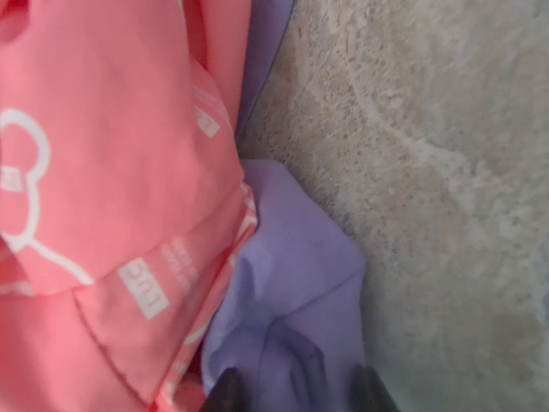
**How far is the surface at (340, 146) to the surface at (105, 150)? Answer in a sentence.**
The Euclidean distance from the surface at (340, 146) to the surface at (105, 150) measures 66 mm.

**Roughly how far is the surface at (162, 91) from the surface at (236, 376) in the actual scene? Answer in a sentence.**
A straight line from the surface at (162, 91) to the surface at (236, 376) would be 66 mm long.

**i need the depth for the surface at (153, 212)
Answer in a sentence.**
The range from the camera to the surface at (153, 212) is 81 mm.

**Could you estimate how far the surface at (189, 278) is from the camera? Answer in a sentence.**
Seen from the camera, the surface at (189, 278) lies at a depth of 90 mm.

